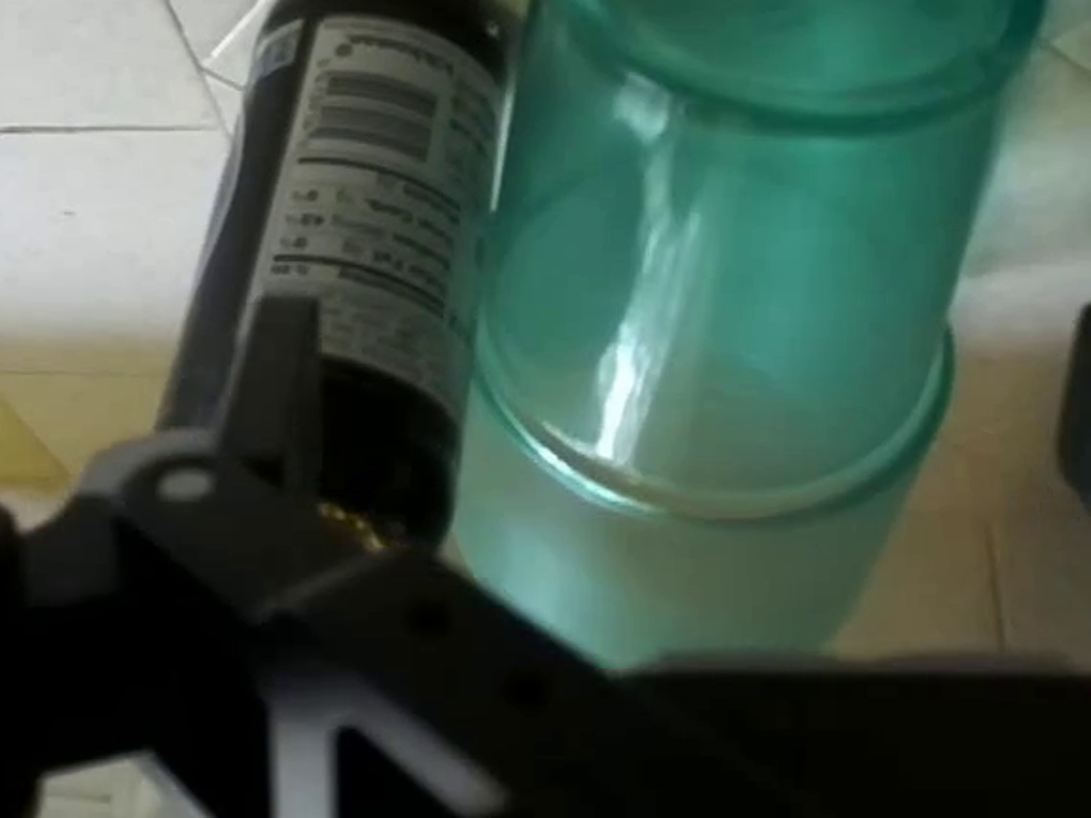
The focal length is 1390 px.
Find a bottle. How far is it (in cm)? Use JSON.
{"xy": [377, 218], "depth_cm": 20.2}
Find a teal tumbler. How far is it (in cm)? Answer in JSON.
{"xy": [732, 218], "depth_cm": 18.8}
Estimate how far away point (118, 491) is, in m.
0.115
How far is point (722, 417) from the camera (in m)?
0.204
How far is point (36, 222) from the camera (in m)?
0.317
